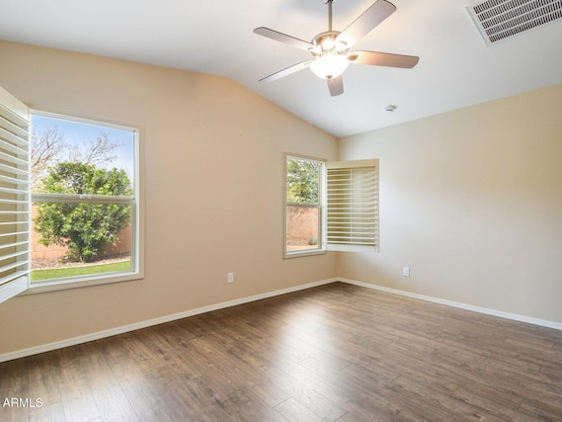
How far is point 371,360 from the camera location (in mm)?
2411

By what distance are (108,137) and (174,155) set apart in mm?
653

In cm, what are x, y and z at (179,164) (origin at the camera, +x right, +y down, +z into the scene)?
(-117, -54, 337)

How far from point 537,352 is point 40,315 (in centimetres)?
439

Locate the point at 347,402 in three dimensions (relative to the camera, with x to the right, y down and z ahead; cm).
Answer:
(43, 125, 188)

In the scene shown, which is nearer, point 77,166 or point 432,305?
point 77,166

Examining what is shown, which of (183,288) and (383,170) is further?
(383,170)

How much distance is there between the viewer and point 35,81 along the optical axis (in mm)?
2596

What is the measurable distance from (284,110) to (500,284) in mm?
3605

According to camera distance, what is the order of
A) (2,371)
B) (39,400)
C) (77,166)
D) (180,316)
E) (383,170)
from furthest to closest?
1. (383,170)
2. (180,316)
3. (77,166)
4. (2,371)
5. (39,400)

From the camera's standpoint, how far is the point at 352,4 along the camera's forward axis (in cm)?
218

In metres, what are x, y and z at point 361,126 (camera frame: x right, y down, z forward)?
(1.29, -1.33, 4.57)

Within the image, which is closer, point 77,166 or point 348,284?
point 77,166

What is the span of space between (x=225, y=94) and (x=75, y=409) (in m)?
3.38

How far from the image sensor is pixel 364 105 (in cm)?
384

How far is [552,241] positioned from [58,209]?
5.00 m

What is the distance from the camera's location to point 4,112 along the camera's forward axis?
6.46 ft

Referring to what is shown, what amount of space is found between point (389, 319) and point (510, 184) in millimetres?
2100

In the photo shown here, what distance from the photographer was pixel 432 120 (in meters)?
3.94

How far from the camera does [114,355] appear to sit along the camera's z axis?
254cm

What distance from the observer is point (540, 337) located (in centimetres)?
280

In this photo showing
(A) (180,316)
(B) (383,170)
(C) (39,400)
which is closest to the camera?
(C) (39,400)

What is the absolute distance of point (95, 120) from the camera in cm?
287
